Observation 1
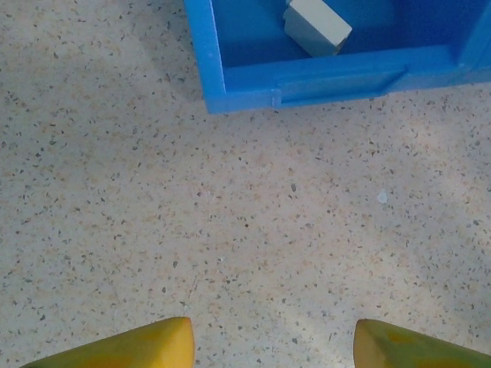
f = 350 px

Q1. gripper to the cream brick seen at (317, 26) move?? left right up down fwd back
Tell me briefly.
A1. 2.5 centimeters to the right, 7.9 centimeters up and 16.7 centimeters forward to get there.

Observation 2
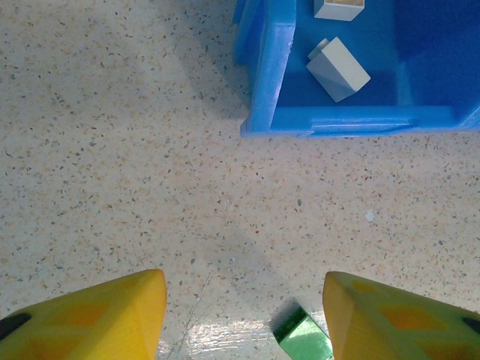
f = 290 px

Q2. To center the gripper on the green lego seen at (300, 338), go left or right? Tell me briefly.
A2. Right, I think.

